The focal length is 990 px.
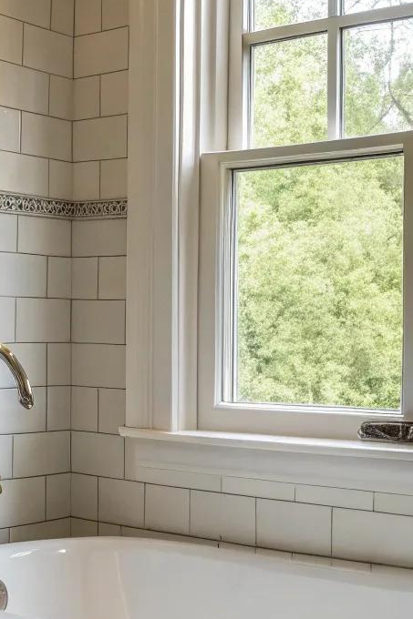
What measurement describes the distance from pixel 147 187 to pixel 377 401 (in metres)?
0.90

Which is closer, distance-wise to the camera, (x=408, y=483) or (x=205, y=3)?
(x=408, y=483)

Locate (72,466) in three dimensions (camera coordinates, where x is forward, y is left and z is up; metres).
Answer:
(3.03, 0.41, -0.48)

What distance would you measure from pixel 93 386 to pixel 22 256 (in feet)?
1.44

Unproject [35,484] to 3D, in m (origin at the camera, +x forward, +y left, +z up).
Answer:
(2.91, 0.50, -0.51)

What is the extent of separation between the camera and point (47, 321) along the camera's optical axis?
2962 millimetres

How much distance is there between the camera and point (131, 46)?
288 centimetres

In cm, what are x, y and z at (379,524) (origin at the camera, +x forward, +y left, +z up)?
(239, -42, -53)

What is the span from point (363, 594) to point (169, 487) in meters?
0.72

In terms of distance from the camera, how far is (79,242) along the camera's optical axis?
302 centimetres

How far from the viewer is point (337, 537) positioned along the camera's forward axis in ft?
8.09

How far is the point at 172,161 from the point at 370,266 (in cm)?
65

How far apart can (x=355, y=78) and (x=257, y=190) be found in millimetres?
406

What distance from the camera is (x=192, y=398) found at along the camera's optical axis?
111 inches

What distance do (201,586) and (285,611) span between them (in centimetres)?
25

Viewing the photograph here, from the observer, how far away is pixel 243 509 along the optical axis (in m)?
2.63

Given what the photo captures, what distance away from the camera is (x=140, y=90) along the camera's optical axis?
2847mm

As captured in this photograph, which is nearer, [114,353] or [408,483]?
[408,483]

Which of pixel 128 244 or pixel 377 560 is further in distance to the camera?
pixel 128 244

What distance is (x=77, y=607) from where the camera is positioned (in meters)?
2.60

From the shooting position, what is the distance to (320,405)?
8.56ft
